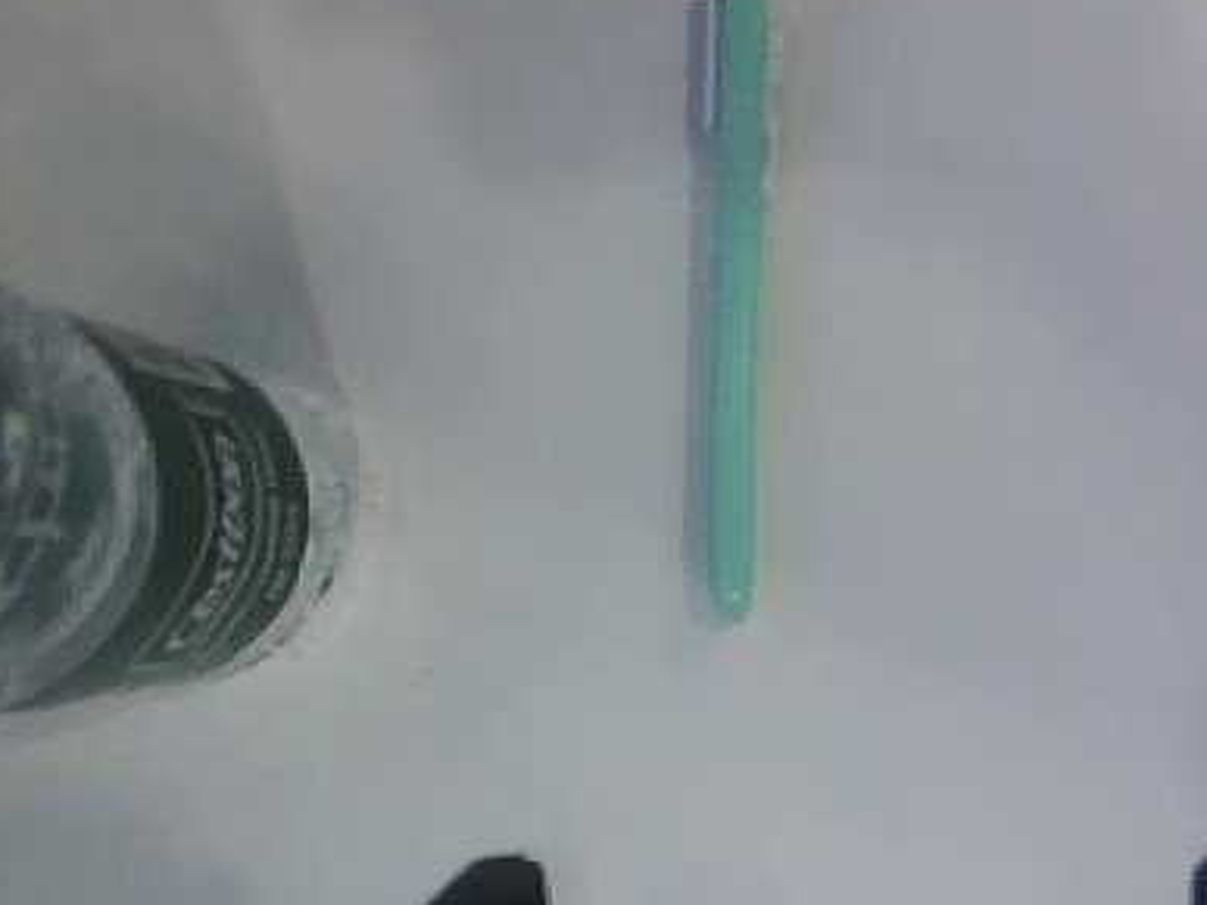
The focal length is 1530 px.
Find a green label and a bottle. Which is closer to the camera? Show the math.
Green label: pixel (219, 582), depth ≈ 24.2 cm
Bottle: pixel (79, 510), depth ≈ 19.9 cm
Comparison: 19.9 < 24.2
Answer: bottle
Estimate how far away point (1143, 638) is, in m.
0.291
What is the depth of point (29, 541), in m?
0.192
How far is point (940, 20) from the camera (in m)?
0.294
